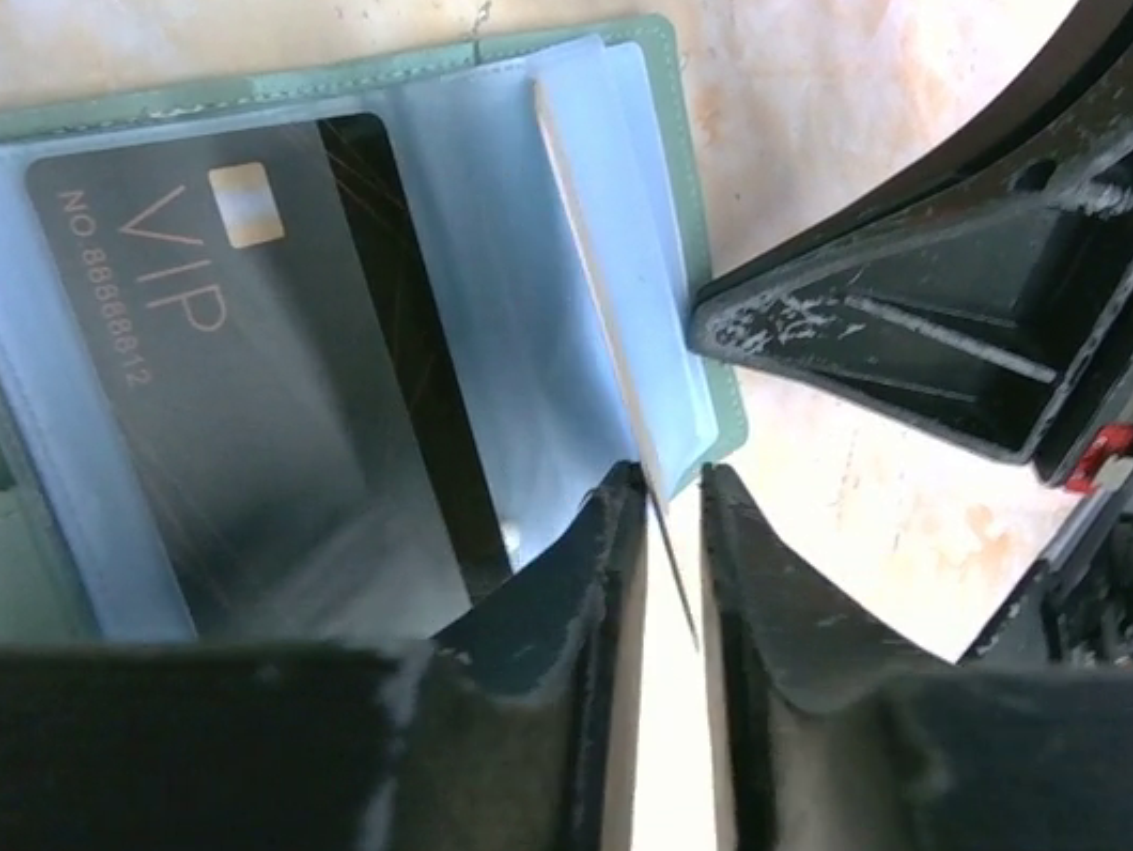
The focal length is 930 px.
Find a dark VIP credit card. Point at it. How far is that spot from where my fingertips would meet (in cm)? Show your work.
Where the fingertips would meet: pixel (671, 486), depth: about 14.9 cm
Dark VIP credit card: pixel (212, 238), depth: about 13.2 cm
Forward = object depth - fingertip depth = 13.2 - 14.9 = -1.7 cm
Right of the fingertips: about -6.6 cm
Down from the fingertips: about -3.8 cm
Total distance = sqrt(forward^2 + right^2 + down^2) = sqrt((-1.7)^2 + (-6.6)^2 + (-3.8)^2) = 7.8 cm
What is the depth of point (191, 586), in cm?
12.8
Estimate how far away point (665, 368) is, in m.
0.203
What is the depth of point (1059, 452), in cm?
19.5
